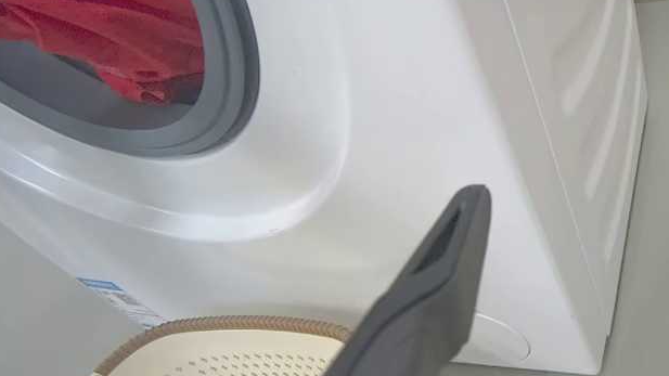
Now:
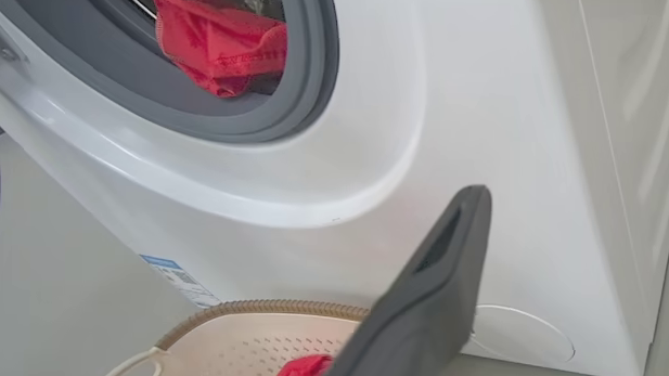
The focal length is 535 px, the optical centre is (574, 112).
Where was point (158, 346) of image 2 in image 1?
[98, 371]
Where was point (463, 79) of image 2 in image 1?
[385, 80]
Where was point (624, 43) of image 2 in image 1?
[559, 37]
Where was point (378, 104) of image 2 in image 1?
[305, 110]
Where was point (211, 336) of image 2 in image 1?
[155, 358]
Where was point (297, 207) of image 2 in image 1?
[234, 220]
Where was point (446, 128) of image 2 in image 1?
[373, 131]
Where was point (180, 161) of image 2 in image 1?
[108, 179]
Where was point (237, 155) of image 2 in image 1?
[166, 169]
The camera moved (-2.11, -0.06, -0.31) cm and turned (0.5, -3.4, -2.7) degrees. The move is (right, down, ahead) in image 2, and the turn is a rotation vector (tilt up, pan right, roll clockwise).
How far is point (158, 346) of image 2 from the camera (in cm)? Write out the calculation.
In image 1: (98, 371)
Lens distortion: too large to triangulate
Depth ≈ 47.6 cm
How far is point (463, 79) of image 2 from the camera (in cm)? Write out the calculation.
In image 1: (385, 80)
Lens distortion: small
Corrected for the turn = (385, 80) rotated by (-0.5, 3.4, 2.7) degrees = (422, 77)
Shift in x = 422 - 463 = -41 px
Pixels from centre = 422 - 574 = -152 px
Depth = (focal length * move right - pixels from centre * move ahead) / shift = (535 * (-2.11) - (-152) * (-0.31)) / (-41) = (-1128.85 - 47.12) / (-41) = -1175.97 / (-41) = 28.7 cm
